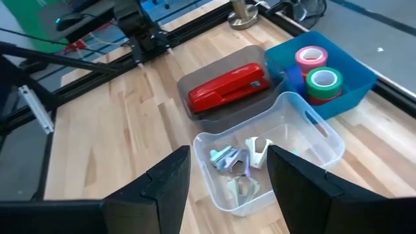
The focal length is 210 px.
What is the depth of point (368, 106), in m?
0.387
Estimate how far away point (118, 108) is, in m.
0.591
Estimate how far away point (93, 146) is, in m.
0.530
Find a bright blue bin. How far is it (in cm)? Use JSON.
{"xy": [359, 80], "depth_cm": 37.5}
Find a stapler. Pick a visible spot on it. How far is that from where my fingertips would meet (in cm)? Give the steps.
Where the fingertips would meet: at (231, 152), depth ~ 10.9 cm
Stapler: at (227, 89), depth ~ 44.2 cm
Ahead = object depth - fingertip depth = 44.2 - 10.9 = 33.3 cm
Right of the fingertips ~ 2.3 cm
Down from the fingertips ~ -7.5 cm
Distance = sqrt(ahead**2 + right**2 + down**2) = sqrt(33.3**2 + 2.3**2 + (-7.5)**2) = 34.2 cm
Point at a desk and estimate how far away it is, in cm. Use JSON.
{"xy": [130, 130], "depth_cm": 52.6}
